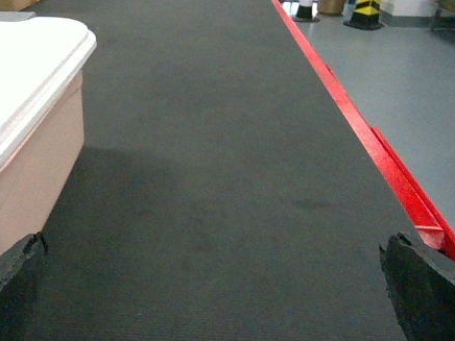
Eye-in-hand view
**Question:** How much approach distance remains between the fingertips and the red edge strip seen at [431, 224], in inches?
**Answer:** around 10.7 in

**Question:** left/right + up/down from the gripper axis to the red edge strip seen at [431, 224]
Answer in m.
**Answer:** 0.261 m to the right, 0.221 m down

